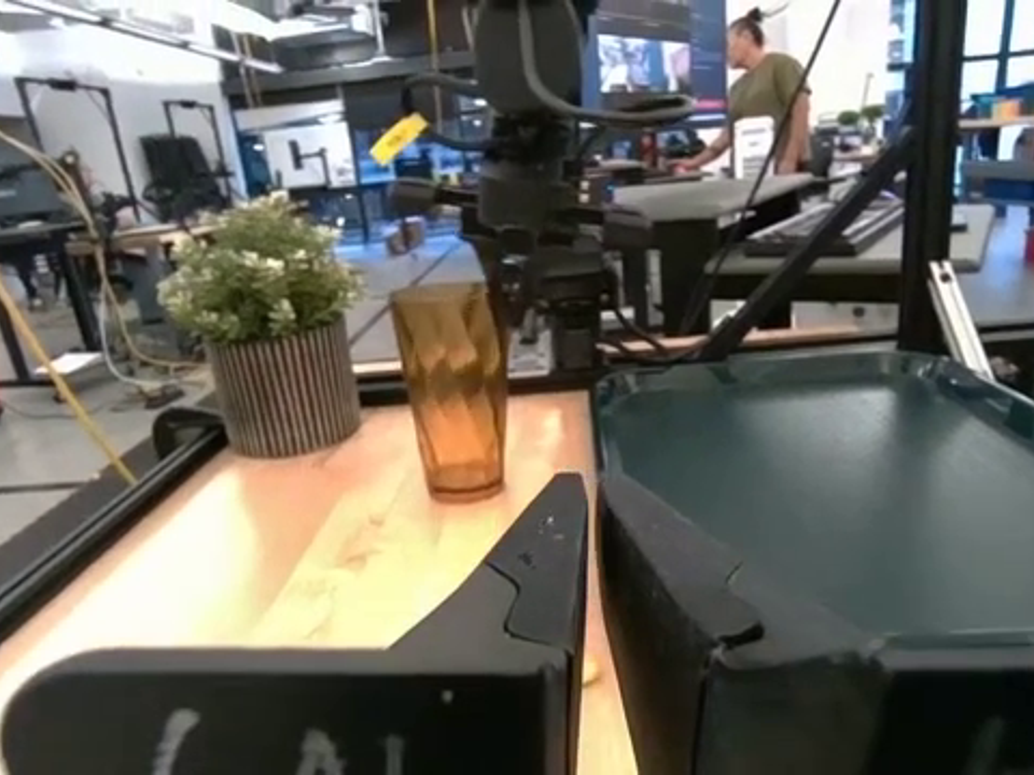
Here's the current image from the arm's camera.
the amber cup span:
16.3 centimeters
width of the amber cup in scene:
7.0 centimeters
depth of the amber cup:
47.4 centimeters
